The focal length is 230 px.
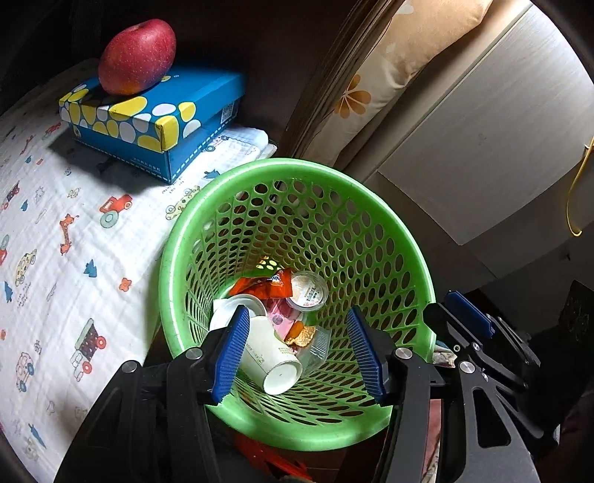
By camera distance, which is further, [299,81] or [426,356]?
[299,81]

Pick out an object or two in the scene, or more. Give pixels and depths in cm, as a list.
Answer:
- paper cup (269, 357): 22.5 cm
- green basket (371, 208): 25.9 cm

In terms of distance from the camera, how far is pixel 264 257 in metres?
0.373

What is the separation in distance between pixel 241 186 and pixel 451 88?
46.4 cm

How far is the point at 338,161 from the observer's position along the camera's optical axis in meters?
0.807

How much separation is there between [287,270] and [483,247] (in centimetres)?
63.2

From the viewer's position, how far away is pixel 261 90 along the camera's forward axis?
24.4 centimetres

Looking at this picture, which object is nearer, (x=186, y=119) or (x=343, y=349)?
(x=186, y=119)

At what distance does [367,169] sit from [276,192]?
44.2cm

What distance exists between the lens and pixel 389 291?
277 mm

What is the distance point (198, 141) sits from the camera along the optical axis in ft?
0.744

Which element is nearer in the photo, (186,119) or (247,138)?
(186,119)

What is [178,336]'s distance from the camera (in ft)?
0.392

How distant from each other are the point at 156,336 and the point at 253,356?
112 mm

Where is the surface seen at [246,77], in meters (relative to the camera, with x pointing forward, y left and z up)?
(0.226, 0.064, 0.226)

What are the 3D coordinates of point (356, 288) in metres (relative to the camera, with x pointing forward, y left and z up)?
(0.331, -0.090, -0.054)

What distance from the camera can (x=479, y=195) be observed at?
1.410 feet

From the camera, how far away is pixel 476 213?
0.469 metres
